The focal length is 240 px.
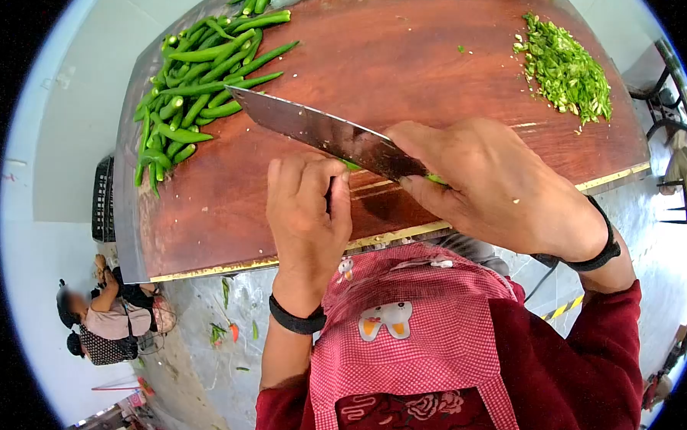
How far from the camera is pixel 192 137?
254mm

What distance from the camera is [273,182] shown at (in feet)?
0.66

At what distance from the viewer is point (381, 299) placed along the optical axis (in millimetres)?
307

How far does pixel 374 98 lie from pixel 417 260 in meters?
0.23

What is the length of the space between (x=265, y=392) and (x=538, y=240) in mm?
330

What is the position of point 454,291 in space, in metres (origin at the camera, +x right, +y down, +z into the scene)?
(0.142, 0.098, 0.269)

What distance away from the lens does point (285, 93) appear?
0.26m

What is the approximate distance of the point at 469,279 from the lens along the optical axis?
277 mm

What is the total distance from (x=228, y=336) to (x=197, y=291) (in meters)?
0.32

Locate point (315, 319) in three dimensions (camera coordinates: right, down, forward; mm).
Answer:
(-31, 110, 231)

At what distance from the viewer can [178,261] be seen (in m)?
0.30

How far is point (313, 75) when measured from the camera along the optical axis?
25.2 centimetres

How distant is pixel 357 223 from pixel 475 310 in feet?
0.53

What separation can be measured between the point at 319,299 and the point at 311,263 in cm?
4.5

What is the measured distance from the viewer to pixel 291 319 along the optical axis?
21.9 cm

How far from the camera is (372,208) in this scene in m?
0.23

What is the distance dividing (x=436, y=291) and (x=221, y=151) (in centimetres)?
34.1

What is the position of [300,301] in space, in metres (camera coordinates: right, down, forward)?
(-0.042, 0.083, 0.216)
